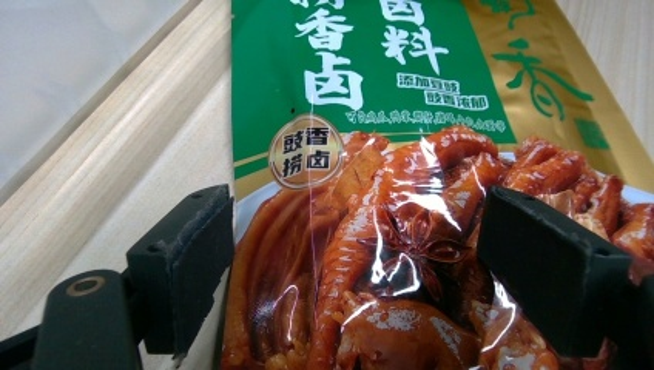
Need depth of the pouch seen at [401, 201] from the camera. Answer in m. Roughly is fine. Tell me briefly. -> The pouch seen at [401, 201] has a depth from the camera of 0.10 metres.
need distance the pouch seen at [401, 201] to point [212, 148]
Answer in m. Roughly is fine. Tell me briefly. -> The direct distance between the pouch seen at [401, 201] and point [212, 148] works out to 0.07 metres.
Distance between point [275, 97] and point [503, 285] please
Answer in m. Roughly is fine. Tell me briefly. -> Taking depth into account, point [275, 97] and point [503, 285] are 0.09 metres apart.
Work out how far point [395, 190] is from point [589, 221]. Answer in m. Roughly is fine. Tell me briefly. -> Straight-line distance, point [395, 190] to point [589, 221]: 0.06 metres.
